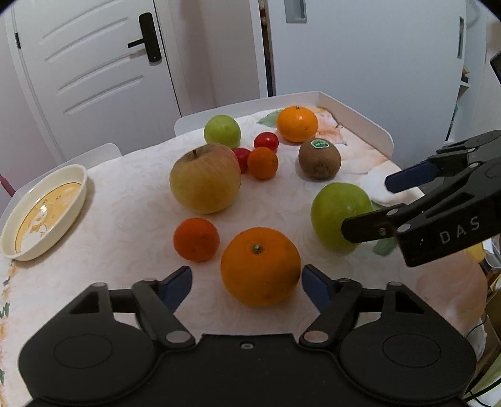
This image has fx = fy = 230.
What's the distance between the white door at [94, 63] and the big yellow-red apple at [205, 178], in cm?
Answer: Estimated: 115.9 centimeters.
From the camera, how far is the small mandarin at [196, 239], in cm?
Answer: Roughly 18.5 centimeters.
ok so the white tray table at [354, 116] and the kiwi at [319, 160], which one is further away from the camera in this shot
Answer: The more distant is the white tray table.
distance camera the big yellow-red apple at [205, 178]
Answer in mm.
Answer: Somewhere near 202 millimeters.
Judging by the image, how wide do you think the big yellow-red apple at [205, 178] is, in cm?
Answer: 6.8 centimeters, roughly.
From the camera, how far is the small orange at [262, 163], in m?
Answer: Somewhere near 0.254 meters.
